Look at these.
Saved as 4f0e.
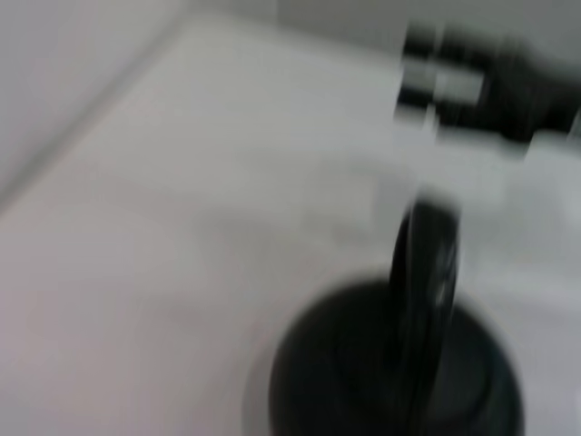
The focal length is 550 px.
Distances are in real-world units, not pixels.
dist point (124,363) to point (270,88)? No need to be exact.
42 centimetres.

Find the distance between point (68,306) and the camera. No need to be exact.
45 centimetres.

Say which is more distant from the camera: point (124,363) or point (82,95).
Point (82,95).

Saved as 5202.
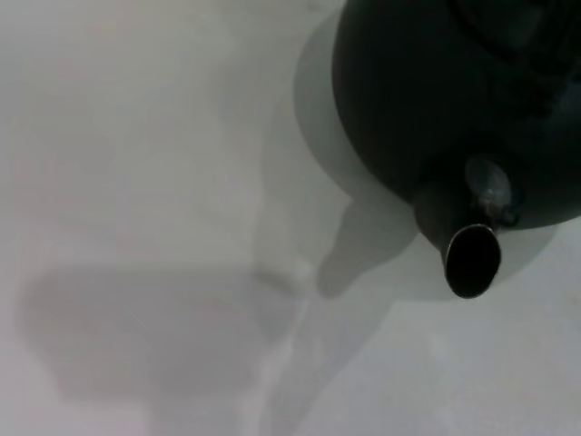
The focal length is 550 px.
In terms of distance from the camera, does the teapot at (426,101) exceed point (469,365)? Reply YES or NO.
NO.

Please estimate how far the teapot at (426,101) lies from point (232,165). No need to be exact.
10 centimetres.

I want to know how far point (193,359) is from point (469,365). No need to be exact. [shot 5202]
12 centimetres.

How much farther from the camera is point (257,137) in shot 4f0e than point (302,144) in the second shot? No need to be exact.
37 centimetres.

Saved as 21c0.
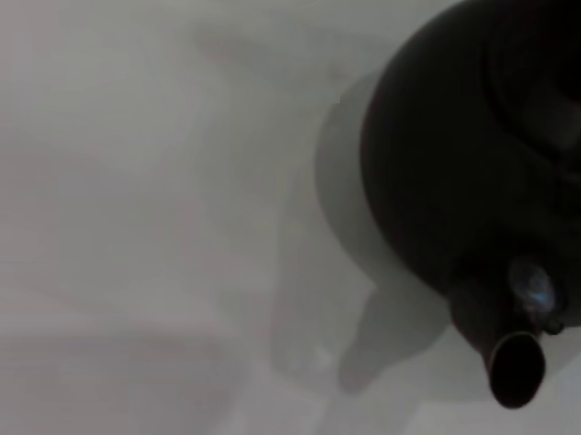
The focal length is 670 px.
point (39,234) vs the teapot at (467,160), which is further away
Point (39,234).

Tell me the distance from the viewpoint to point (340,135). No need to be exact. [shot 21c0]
32 centimetres.

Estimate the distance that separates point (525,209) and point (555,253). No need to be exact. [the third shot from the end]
6 centimetres.

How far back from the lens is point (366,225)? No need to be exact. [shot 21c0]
30 centimetres.

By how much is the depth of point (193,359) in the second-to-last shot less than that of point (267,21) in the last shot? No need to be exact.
11 centimetres.

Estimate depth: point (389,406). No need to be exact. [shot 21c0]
27 centimetres.

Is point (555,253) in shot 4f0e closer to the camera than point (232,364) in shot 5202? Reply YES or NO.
NO.

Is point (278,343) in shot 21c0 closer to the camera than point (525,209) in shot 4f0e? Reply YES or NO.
YES.

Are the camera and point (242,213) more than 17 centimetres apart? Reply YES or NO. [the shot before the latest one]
YES.

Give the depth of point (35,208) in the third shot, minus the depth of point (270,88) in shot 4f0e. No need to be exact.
-43 centimetres.

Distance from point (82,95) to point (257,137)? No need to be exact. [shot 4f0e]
20 centimetres.

